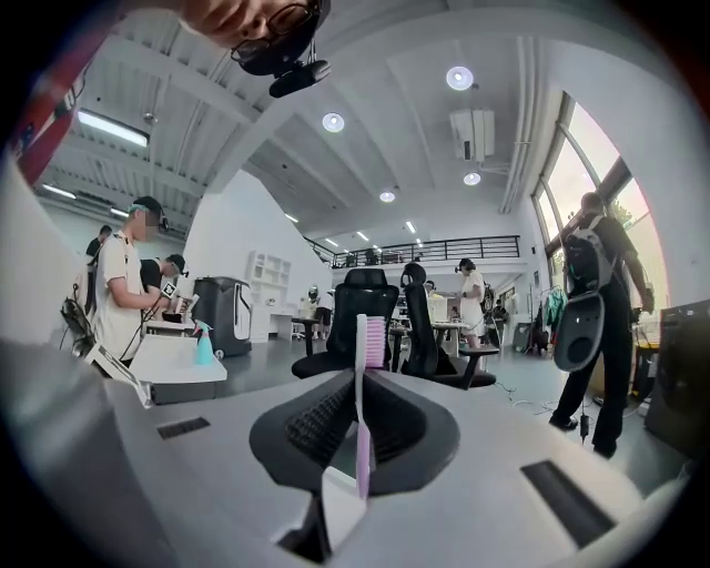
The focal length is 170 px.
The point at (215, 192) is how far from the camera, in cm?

around 203.4 cm

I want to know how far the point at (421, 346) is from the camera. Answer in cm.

around 103.4 cm

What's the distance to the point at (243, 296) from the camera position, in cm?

around 223.8 cm

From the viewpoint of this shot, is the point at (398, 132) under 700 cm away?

yes

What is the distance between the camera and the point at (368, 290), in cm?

around 134.9 cm

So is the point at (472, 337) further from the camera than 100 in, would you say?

no

